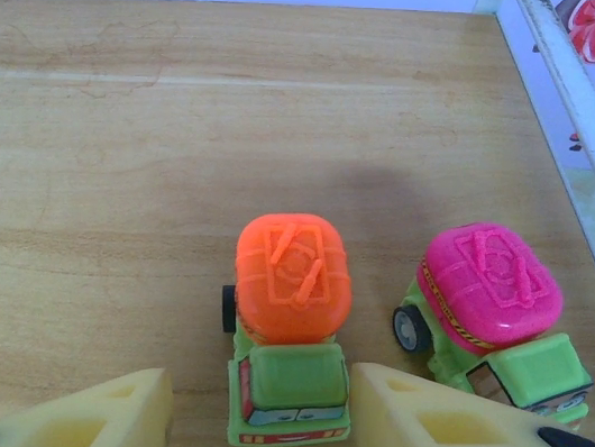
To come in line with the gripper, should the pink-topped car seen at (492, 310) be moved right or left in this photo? left
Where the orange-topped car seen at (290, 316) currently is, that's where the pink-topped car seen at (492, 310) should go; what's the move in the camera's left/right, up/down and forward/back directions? left: 1.7 inches, down: 0.0 inches and back: 0.1 inches
